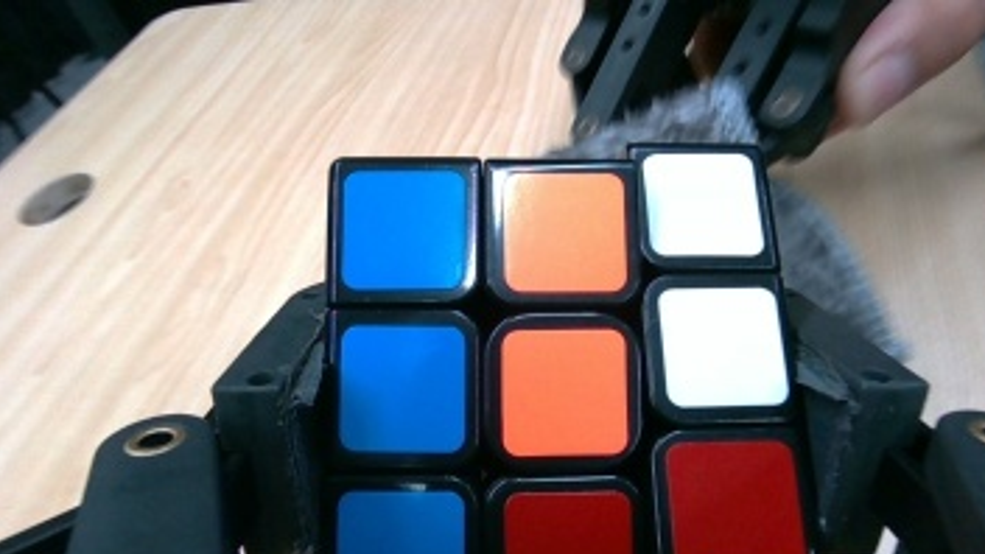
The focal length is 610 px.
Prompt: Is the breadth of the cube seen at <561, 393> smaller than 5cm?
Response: yes

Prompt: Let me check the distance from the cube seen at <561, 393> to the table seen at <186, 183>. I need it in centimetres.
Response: ~36.3cm

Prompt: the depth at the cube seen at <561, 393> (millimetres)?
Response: ~81mm

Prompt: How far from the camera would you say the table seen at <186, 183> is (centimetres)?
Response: ~36.8cm

